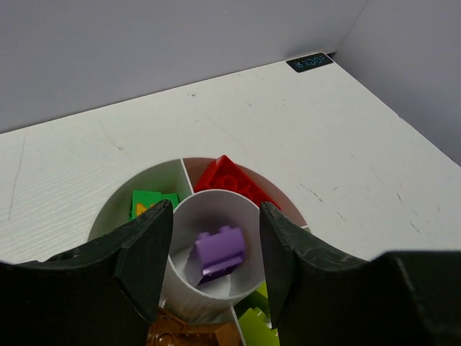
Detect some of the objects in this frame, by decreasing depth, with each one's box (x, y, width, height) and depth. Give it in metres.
- black rectangular tag: [287, 53, 46, 20]; 0.506 m
- red toy block: [194, 155, 86, 54]; 0.202 m
- green toy block: [130, 190, 49, 30]; 0.185 m
- round divided container: [88, 158, 217, 165]; 0.175 m
- lime green toy block: [238, 309, 41, 37]; 0.170 m
- purple toy block: [184, 226, 61, 60]; 0.160 m

